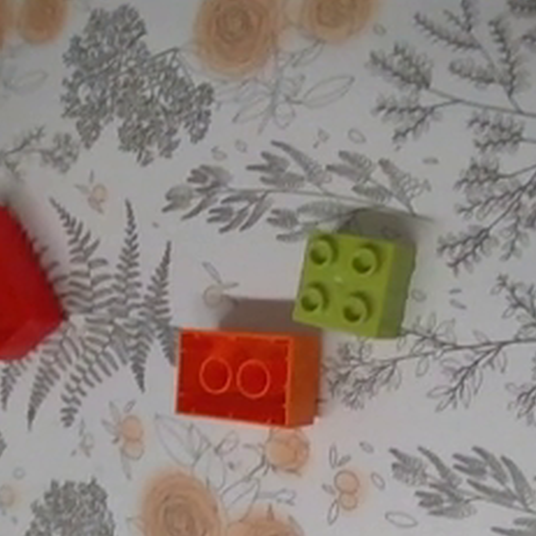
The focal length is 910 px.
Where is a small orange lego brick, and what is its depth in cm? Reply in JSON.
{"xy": [240, 377], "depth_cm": 31.8}
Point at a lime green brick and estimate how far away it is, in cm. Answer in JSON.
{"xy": [353, 284], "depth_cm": 29.7}
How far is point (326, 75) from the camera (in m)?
0.32
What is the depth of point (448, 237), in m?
0.30
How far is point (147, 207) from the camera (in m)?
0.37
